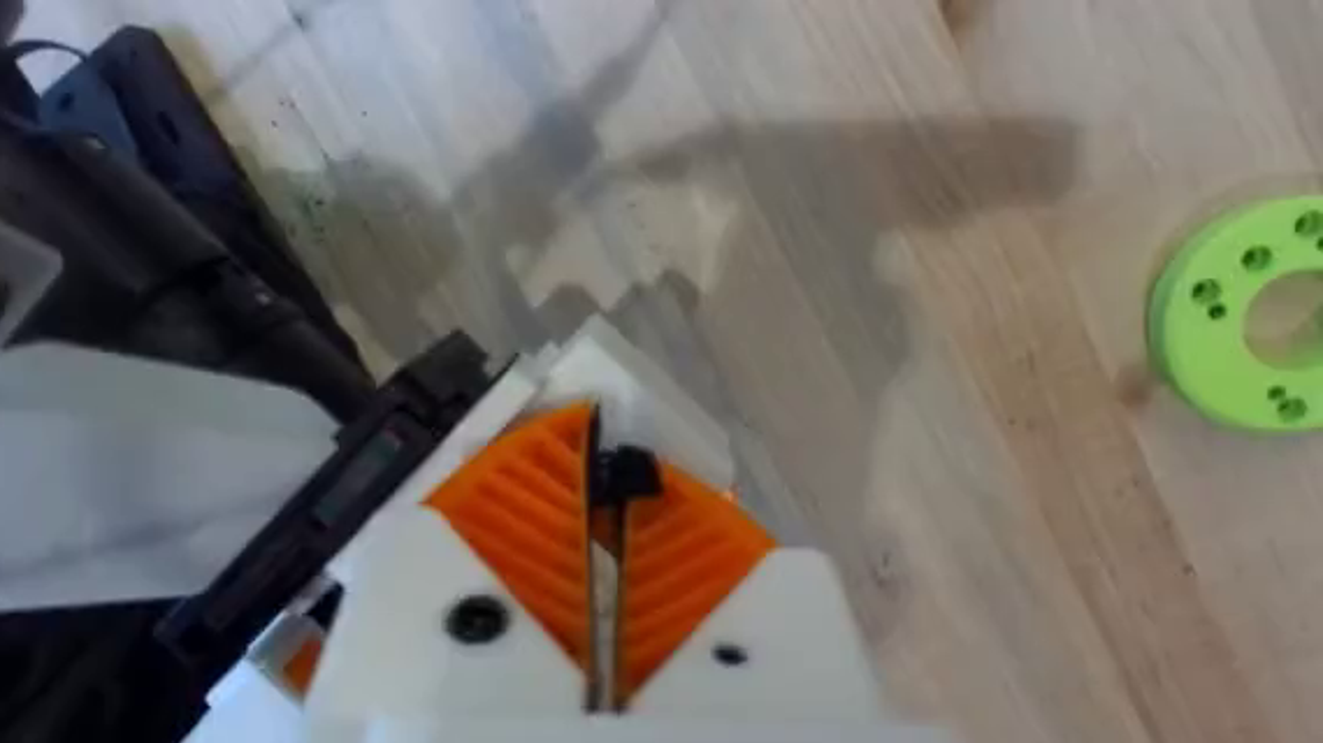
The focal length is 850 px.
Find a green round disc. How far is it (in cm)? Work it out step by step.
Position in the image: (1259, 244)
Endpoints: (1234, 210), (1234, 423)
Size in pixels = 423 - 210 = 213 px
Actual size ~ 8.1 cm
Distance = focal length * actual size / size in pixels = 850 * 8.1 / 213 = 32.3 cm
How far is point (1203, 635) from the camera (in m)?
0.369
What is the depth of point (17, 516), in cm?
16.1
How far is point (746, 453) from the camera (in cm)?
38.4
